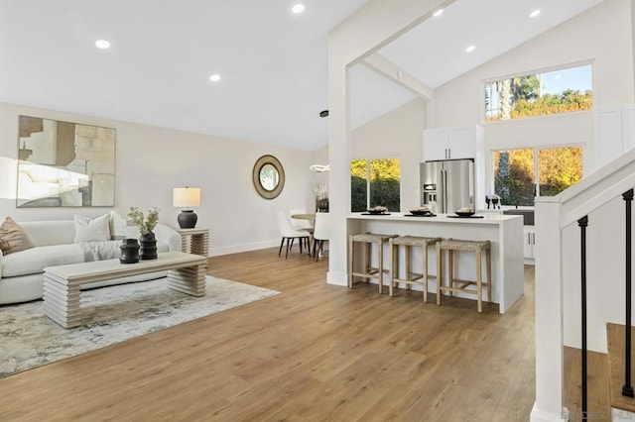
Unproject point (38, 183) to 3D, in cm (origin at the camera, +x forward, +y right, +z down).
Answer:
(475, -378, -37)

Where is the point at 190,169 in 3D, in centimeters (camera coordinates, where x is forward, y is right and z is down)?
(649, -234, -76)

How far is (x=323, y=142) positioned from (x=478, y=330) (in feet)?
21.2

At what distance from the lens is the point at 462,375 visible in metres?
2.14

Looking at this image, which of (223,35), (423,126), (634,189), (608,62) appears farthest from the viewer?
(423,126)

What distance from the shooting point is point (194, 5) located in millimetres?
3691

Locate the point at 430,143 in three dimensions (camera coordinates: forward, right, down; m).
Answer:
(6.85, 2.20, -1.33)

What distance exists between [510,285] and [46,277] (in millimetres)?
4546

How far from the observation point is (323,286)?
441 cm

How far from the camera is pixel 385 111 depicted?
7.70 meters

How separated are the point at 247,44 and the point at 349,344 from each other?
3829 millimetres

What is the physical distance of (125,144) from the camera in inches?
221

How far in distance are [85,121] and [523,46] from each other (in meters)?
7.48

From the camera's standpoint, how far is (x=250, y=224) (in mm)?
7570

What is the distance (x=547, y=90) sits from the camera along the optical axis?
246 inches

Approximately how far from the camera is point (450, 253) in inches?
156

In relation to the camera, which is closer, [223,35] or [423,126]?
[223,35]

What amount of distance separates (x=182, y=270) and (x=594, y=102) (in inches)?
270

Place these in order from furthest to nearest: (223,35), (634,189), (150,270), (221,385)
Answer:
(223,35) > (150,270) > (221,385) > (634,189)

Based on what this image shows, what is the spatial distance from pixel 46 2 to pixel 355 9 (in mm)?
3242

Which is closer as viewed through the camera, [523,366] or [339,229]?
[523,366]

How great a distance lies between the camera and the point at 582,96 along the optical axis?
593 centimetres
